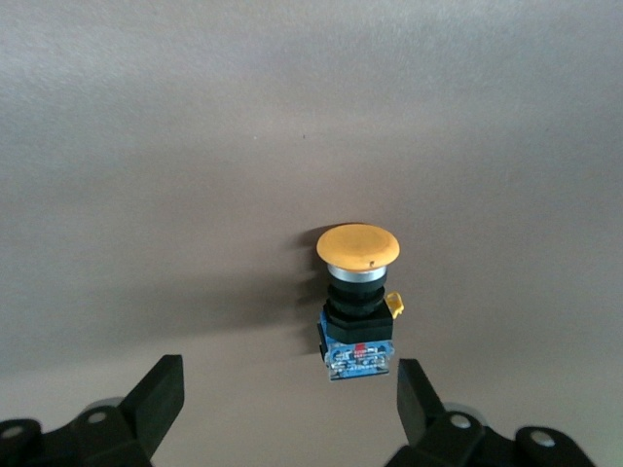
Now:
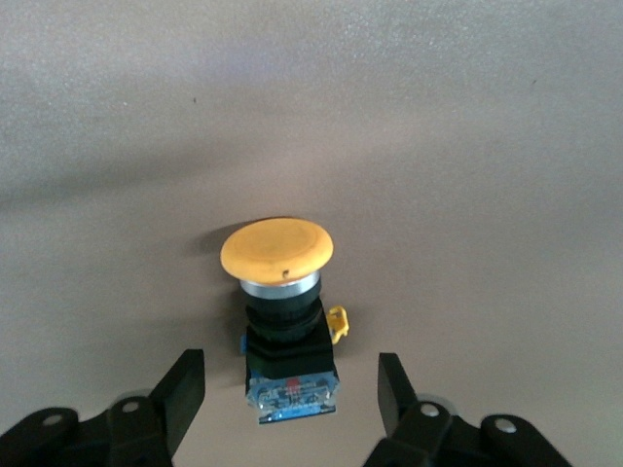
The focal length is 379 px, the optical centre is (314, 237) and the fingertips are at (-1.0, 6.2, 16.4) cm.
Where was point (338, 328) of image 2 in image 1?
[395, 308]
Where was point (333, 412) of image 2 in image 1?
[386, 373]
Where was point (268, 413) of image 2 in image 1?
[338, 371]
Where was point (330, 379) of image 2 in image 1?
[387, 347]
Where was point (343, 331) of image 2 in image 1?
[399, 310]
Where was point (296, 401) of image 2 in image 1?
[360, 362]
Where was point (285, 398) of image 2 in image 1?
[353, 359]
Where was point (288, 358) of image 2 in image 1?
[359, 328]
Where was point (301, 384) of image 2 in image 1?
[366, 349]
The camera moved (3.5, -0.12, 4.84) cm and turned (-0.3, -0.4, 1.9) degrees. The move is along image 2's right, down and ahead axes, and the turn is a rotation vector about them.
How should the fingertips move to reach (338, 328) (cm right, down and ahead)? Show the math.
Same point in image 1: (395, 308)
Lens distortion: small
Corrected for the turn = (395, 308) rotated by (0.3, 0.4, -1.9) degrees = (400, 303)
Shift in x = 400 − 338 = 62 px
Pixels from centre = 400 − 314 = 86 px
Depth = (focal length × move right − pixels from centre × move ahead) ÷ shift = (379 × 3.5 − 86 × 4.84) ÷ 62 = (1326.5 − 416.24) ÷ 62 = 910.26 ÷ 62 = 14.7 cm
Right of the camera = (x − centre x) × depth ÷ focal length = (338 − 314) × 14.7 ÷ 379 = 0.9 cm
Down from the camera = (y − centre y) × depth ÷ focal length = (328 − 237) × 14.7 ÷ 379 = 3.5 cm
From the fingertips = (right, down, depth) − fingertips = (0.9, 3.5, 14.7) − (-1.0, 6.2, 16.4) = (1.9, -2.7, -1.7) cm
Between the fingers? no
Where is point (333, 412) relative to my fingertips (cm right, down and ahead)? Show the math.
Same point in image 1: (386, 373)
Lens distortion: small
Corrected for the turn = (386, 373) rotated by (0.3, 0.4, -1.9) degrees = (393, 368)
Shift in x = 393 − 333 = 60 px
Pixels from centre = 393 − 314 = 79 px
Depth = (focal length × move right − pixels from centre × move ahead) ÷ shift = (379 × 3.5 − 79 × 4.84) ÷ 60 = (1326.5 − 382.36) ÷ 60 = 944.14 ÷ 60 = 15.7 cm
Right of the camera = (x − centre x) × depth ÷ focal length = (333 − 314) × 15.7 ÷ 379 = 0.8 cm
Down from the camera = (y − centre y) × depth ÷ focal length = (412 − 237) × 15.7 ÷ 379 = 7.2 cm
From the fingertips = (right, down, depth) − fingertips = (0.8, 7.2, 15.7) − (-1.0, 6.2, 16.4) = (1.8, 1.0, -0.7) cm
Between the fingers? maybe
